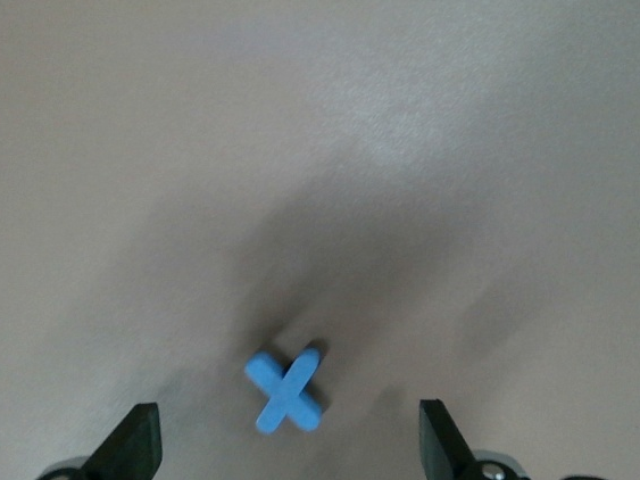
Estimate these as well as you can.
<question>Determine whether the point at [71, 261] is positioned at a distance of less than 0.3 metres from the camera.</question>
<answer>yep</answer>
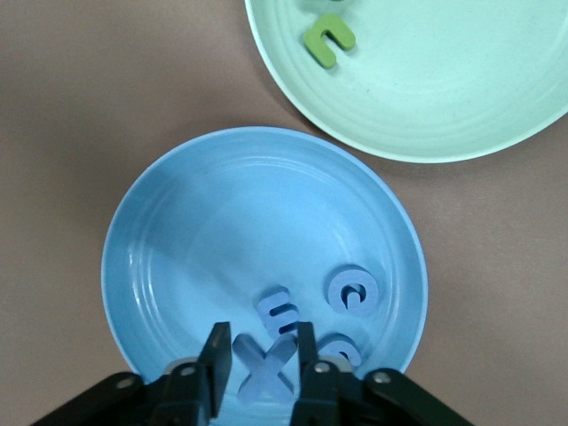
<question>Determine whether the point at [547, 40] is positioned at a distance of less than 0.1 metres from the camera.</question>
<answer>nope</answer>
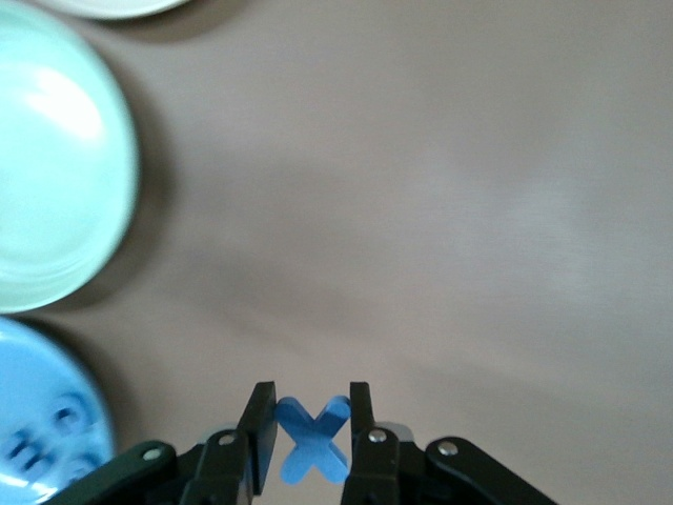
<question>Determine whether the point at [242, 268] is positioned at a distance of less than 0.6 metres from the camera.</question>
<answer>yep</answer>
